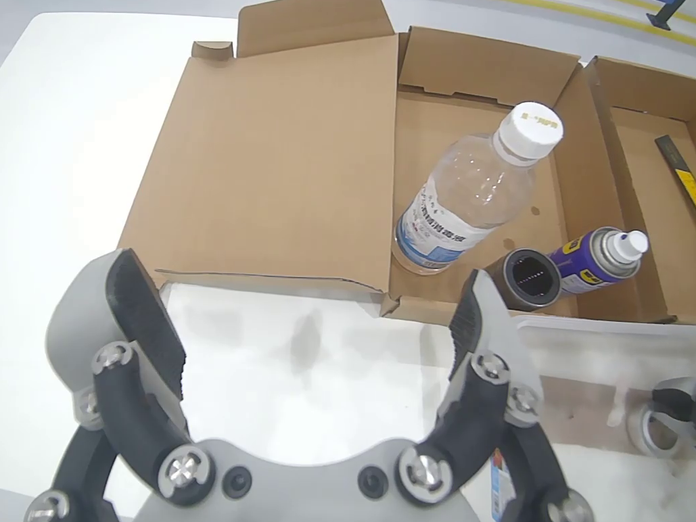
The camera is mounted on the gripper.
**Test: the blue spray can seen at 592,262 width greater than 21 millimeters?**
yep

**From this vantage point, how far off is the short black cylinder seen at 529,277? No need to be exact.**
roughly 27 centimeters

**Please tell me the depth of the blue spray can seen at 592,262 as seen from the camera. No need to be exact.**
roughly 24 centimeters

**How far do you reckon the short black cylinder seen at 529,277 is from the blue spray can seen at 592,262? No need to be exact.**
roughly 5 centimeters

